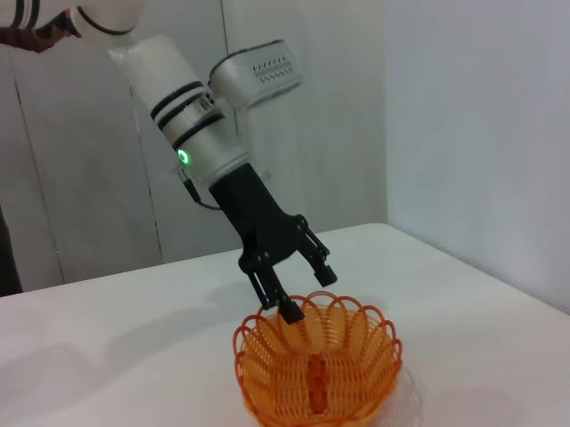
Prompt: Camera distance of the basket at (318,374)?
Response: ~18.5 inches

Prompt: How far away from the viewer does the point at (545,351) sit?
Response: ~20.3 inches

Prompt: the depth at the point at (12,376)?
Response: ~20.6 inches

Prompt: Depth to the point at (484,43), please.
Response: ~24.0 inches

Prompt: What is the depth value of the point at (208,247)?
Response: ~69.2 inches

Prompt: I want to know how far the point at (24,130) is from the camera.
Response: ~57.3 inches

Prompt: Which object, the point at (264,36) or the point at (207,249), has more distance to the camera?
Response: the point at (207,249)

